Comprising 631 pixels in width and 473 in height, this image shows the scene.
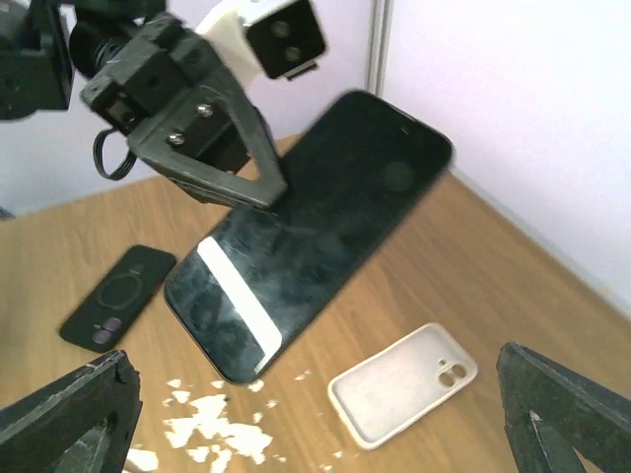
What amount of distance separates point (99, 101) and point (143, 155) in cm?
3.2

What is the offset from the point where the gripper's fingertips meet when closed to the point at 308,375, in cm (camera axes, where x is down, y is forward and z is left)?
(11.6, 32.0, 1.0)

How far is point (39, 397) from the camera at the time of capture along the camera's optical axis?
68 millimetres

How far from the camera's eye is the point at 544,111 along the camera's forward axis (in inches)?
19.44

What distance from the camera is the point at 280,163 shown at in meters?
0.193

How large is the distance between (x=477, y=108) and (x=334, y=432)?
1.657ft

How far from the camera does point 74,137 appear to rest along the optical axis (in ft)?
2.027

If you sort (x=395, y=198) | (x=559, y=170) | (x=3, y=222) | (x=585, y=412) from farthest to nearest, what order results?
(x=3, y=222)
(x=559, y=170)
(x=395, y=198)
(x=585, y=412)

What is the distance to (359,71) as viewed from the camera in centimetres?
78.1

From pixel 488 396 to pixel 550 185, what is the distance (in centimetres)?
30.4

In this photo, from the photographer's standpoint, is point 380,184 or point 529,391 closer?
point 529,391

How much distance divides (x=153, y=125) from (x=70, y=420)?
0.164m

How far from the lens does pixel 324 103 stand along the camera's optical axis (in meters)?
0.794

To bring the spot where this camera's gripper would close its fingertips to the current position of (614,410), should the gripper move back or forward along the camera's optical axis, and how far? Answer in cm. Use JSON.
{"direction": "back", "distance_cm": 3.4}

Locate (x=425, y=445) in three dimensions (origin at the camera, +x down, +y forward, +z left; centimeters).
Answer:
(19.9, 36.6, -10.4)

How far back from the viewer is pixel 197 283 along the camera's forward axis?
0.605 feet

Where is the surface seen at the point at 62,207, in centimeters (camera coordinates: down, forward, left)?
(-4.9, 61.1, 40.7)

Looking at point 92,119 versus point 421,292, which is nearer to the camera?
point 421,292

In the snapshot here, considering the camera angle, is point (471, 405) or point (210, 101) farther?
point (471, 405)

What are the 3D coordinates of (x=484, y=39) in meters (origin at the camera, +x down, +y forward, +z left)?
(-0.280, 0.539, -0.236)

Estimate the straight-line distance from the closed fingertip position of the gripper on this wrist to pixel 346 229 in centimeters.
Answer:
8.7

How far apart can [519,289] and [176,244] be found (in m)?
0.465

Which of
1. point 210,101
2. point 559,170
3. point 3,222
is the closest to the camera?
point 210,101

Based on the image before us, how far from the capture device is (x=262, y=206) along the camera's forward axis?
18.4 centimetres

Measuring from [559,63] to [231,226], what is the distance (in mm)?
469

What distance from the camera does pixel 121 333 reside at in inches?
17.58

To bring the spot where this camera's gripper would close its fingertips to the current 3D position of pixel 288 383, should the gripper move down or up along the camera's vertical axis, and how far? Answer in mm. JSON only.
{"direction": "down", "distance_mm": 122}
